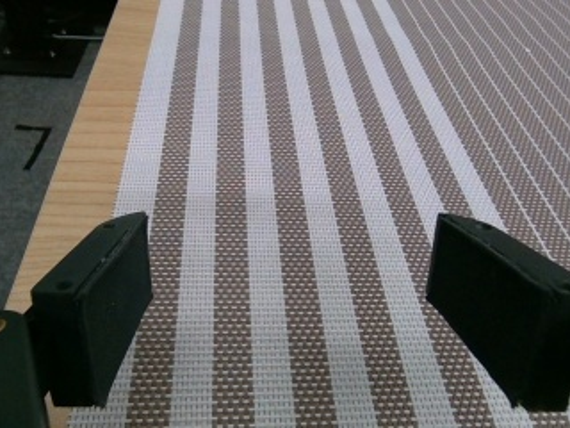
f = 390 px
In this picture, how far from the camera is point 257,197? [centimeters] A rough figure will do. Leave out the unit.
15
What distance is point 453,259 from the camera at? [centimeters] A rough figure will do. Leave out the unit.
9
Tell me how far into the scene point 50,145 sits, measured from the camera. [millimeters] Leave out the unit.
987
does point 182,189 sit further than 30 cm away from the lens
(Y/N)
N
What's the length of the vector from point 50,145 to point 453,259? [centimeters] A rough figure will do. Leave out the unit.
113
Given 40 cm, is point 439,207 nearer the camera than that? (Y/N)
Y
